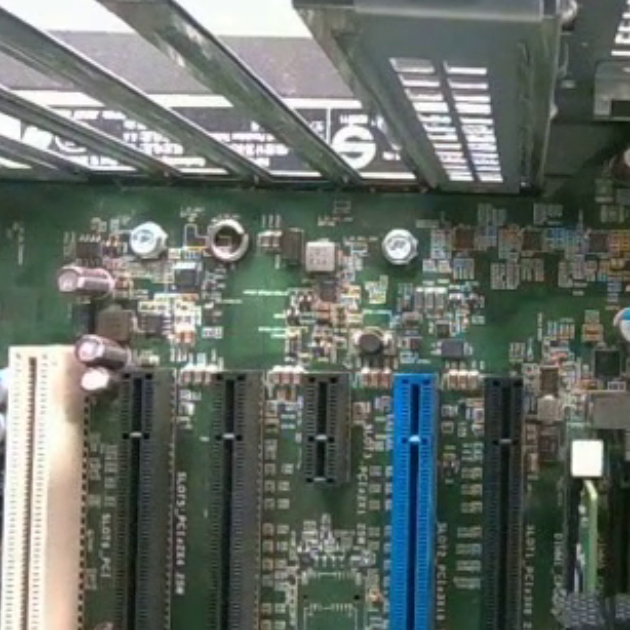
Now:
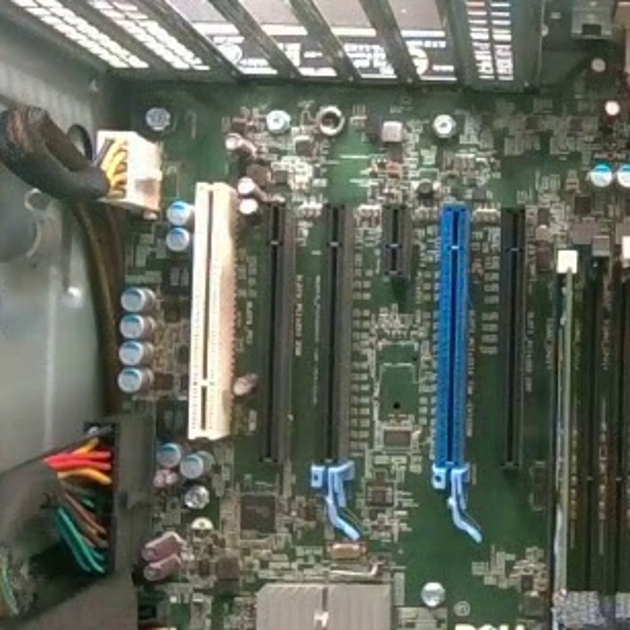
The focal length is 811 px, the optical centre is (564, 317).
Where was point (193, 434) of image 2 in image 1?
out of view
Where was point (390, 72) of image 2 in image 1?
[316, 169]
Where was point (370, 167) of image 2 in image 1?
[288, 308]
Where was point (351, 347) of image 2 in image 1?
[261, 582]
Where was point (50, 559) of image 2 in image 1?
out of view
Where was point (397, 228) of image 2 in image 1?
[325, 412]
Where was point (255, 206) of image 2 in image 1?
[106, 377]
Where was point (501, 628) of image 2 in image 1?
out of view
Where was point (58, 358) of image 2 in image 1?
out of view
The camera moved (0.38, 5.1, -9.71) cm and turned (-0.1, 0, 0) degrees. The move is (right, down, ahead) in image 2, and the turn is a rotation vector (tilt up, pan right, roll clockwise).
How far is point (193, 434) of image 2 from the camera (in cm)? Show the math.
Match in image 1: out of view, so can't triangulate
Depth ≈ 26.8 cm
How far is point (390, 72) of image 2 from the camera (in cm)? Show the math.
Match in image 1: (316, 169)
Lens distortion: small
Without the rotation = (316, 169) rotated by (0.1, 0, 0) degrees = (316, 168)
Disparity in y = 168 − 72 = 96 px
Pixels from centre = 168 − 317 = -149 px
Depth = (focal length × move down − pixels from centre × move ahead) ÷ disparity = (811 × 5.1 − (-149) × (-9.71)) ÷ 96 = (4136.1 − 1446.79) ÷ 96 = 2689.31 ÷ 96 = 28.0 cm
